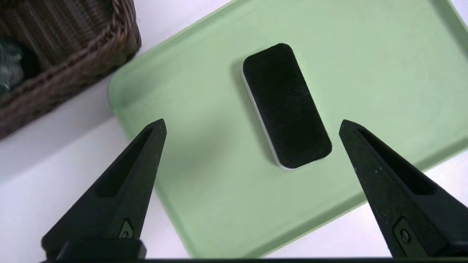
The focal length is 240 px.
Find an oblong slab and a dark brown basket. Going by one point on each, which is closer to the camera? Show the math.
Oblong slab: pixel (287, 106), depth ≈ 23.8 cm
Dark brown basket: pixel (84, 58), depth ≈ 18.6 cm
Compare the depths: 18.6 < 23.8
Closer: dark brown basket
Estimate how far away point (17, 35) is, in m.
0.287
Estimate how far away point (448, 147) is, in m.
0.255
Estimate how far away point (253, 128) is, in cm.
27.2
